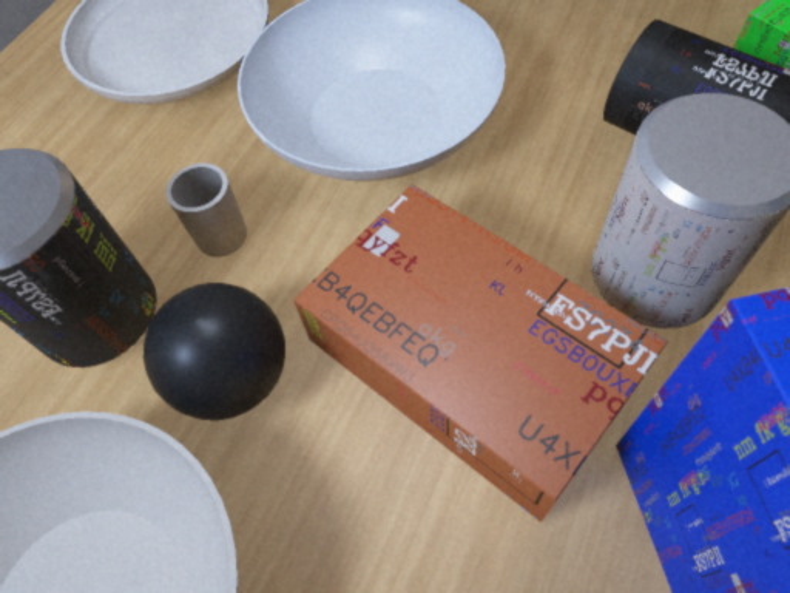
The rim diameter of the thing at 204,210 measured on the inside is 0.03 meters.
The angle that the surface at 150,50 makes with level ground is 0°.
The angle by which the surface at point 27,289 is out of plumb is 0°.
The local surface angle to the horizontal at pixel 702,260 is 90°.
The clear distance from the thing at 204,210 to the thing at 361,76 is 0.03 meters.
